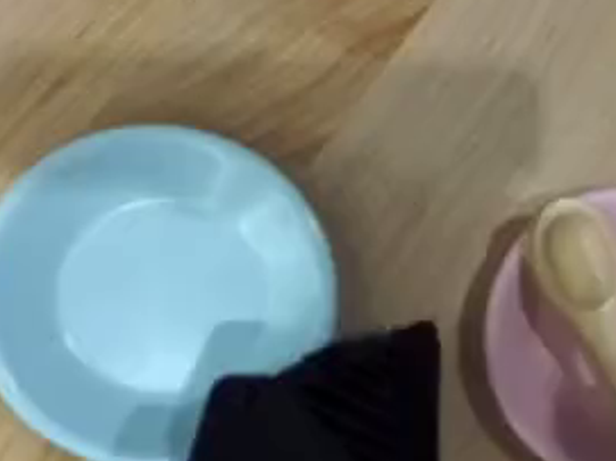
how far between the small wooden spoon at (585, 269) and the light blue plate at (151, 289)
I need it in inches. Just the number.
4.2
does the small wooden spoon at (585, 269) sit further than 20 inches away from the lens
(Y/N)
N
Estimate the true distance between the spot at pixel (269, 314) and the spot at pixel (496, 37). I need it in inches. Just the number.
3.8
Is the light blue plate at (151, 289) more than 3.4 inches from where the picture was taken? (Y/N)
Y
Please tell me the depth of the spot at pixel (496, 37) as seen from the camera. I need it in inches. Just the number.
8.7
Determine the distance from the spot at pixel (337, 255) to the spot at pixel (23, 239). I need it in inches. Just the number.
2.8
